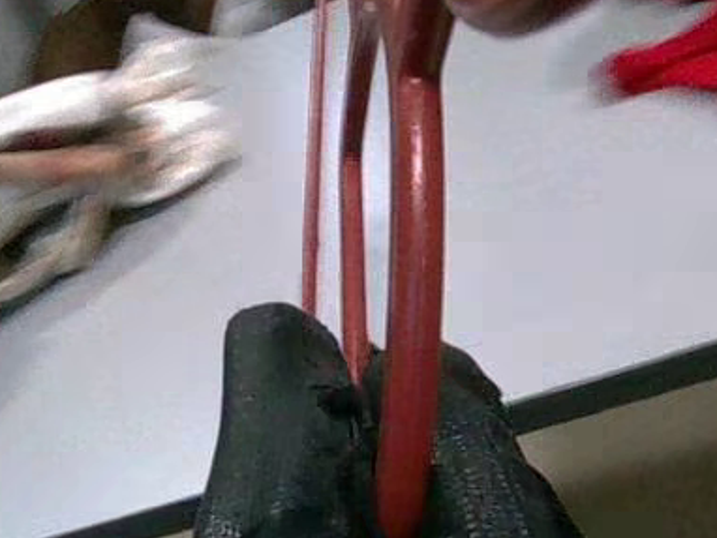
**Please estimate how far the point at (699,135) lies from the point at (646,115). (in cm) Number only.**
3.9

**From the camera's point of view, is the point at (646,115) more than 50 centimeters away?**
no

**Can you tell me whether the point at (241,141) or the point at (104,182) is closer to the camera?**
point at (104,182)

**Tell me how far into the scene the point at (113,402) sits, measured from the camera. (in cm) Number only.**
32.0

